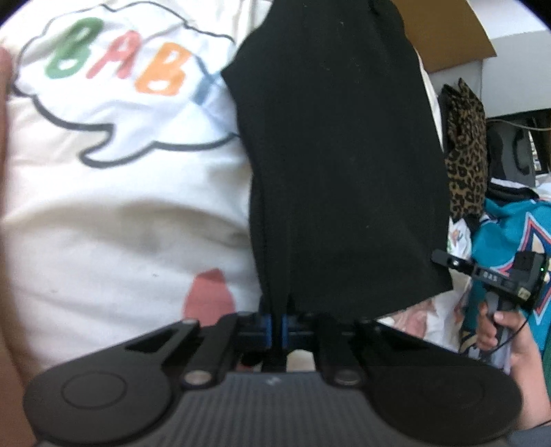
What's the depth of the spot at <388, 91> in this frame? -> 25.8cm.
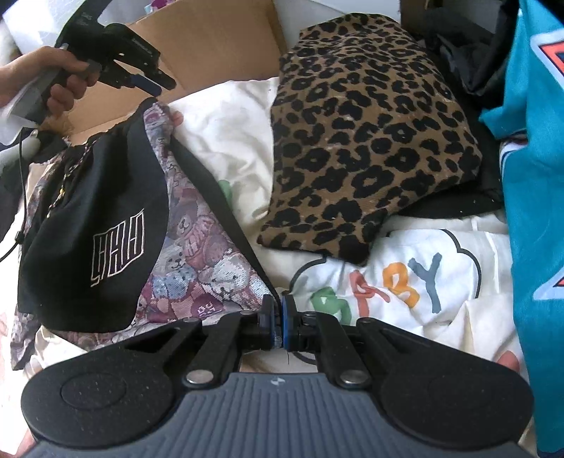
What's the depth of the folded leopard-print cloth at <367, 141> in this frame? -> 20.3cm.
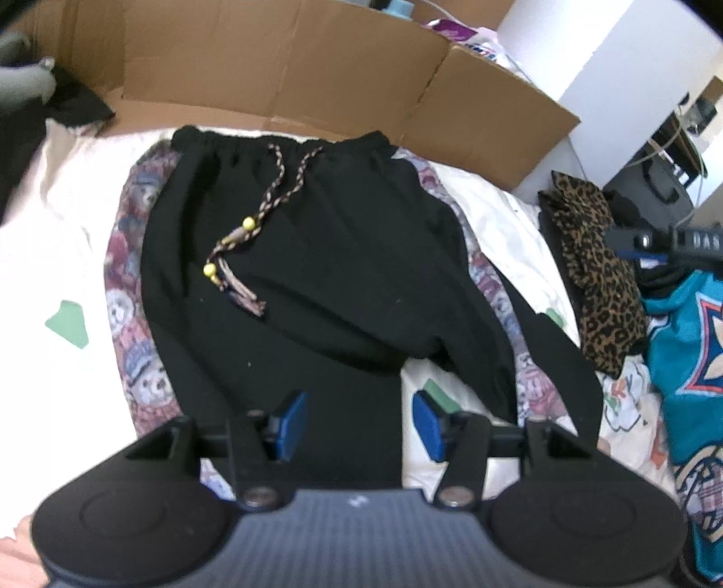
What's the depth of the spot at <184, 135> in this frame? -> 30.4cm.
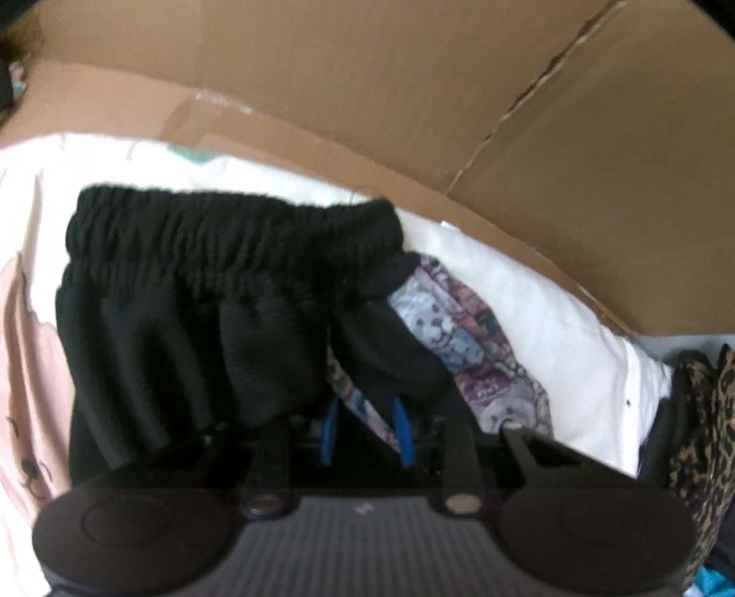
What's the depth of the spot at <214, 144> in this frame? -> 18.9cm.
